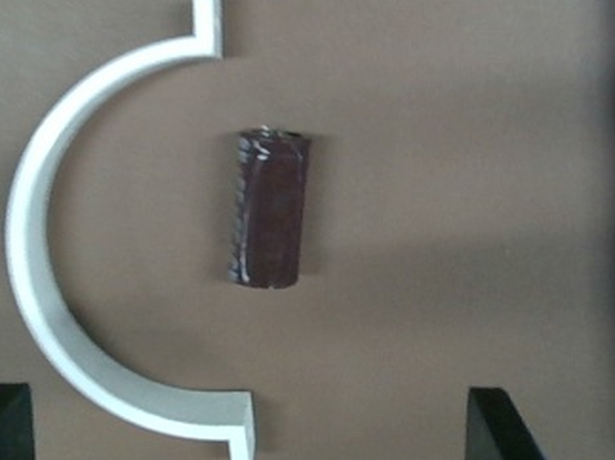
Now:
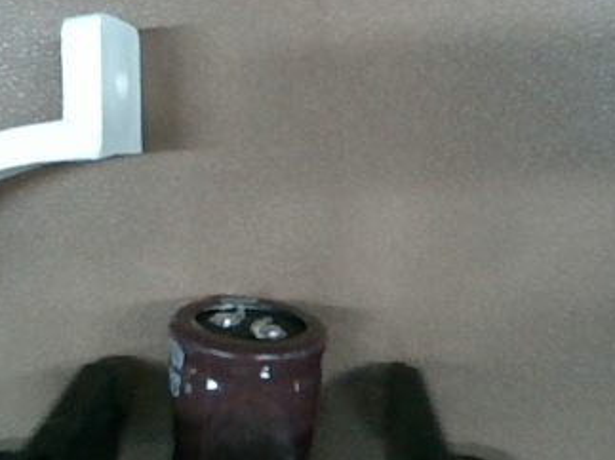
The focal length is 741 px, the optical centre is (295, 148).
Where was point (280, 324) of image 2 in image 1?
[291, 135]
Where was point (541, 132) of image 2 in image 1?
[413, 48]
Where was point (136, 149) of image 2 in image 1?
[219, 55]
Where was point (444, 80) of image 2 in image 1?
[366, 23]
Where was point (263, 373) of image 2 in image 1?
[283, 149]
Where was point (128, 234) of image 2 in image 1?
[213, 98]
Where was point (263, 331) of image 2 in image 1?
[284, 136]
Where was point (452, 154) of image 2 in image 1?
[370, 59]
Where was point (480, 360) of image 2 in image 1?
[385, 160]
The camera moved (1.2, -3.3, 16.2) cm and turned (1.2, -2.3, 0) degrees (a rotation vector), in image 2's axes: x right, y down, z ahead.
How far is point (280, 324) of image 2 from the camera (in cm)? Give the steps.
In image 1: (291, 135)
Lens distortion: small
With the camera's turn undone = (291, 135) rotated by (-1.2, 2.3, 0) degrees = (321, 151)
Shift in y = 151 - 324 = -173 px
Pixels from centre = 151 - 148 = 3 px
Depth = (focal length · move down - pixels from centre · move ahead) / shift = (741 · (-3.3) - 3 · 16.2) / (-173) = (-2445.3 - 48.6) / (-173) = -2493.9 / (-173) = 14.4 cm
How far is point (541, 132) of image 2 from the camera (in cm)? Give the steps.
In image 1: (413, 48)
Lens distortion: small
With the camera's turn undone = (413, 48) rotated by (-1.2, 2.3, 0) degrees = (443, 63)
Shift in x = 443 - 541 = -98 px
Pixels from centre = 443 - 295 = 148 px
Depth = (focal length · move right - pixels from centre · move ahead) / shift = (741 · 1.2 - 148 · 16.2) / (-98) = (889.2 - 2397.6) / (-98) = -1508.4 / (-98) = 15.4 cm
